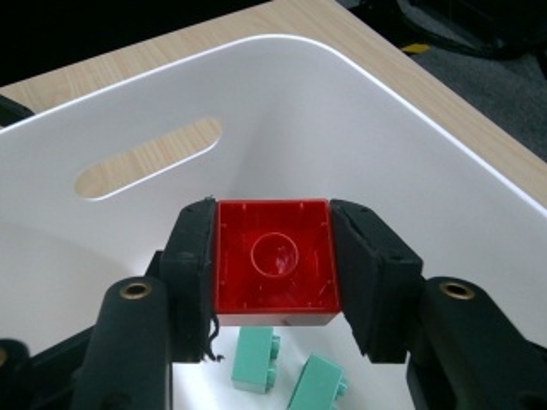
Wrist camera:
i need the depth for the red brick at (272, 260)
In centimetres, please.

about 9.8 centimetres

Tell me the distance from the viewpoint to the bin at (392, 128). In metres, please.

about 0.165 metres

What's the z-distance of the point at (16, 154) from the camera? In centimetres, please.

about 14.3 centimetres

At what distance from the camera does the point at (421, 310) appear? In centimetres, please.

about 7.1 centimetres

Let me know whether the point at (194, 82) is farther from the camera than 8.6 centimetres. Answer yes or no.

yes

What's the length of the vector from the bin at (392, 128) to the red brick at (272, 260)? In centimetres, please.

about 9.7 centimetres

